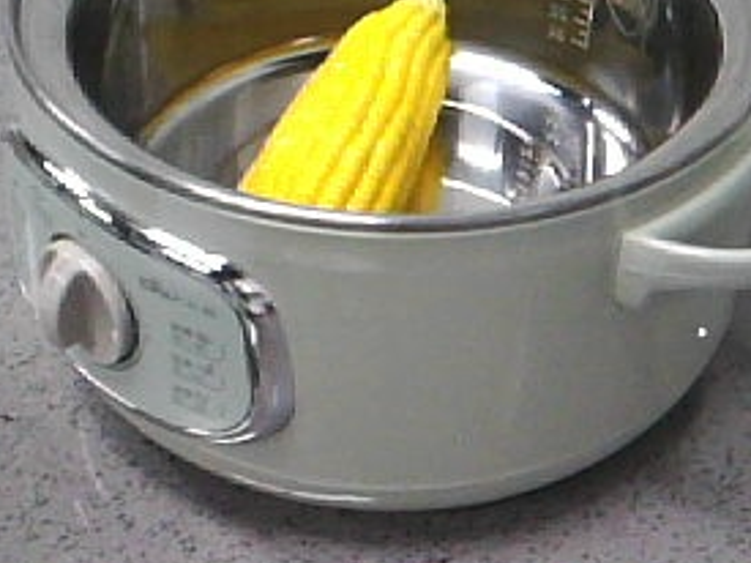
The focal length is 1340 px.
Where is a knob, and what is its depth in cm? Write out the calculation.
Location: (80, 304)
Edge pixels: (50, 245), (109, 364)
Apparent size = √((109 − 50)² + (364 − 245)²) = 133 px
Real size ≈ 3.8 cm
Distance = focal length × real size ÷ apparent size = 1340 × 3.8 ÷ 133 = 38.3 cm
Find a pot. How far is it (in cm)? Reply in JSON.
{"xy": [468, 351], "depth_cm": 36.3}
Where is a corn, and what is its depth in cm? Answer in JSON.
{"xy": [348, 146], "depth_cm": 42.4}
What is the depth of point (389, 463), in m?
0.393
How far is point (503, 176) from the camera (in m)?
0.501
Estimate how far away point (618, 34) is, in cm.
48.2
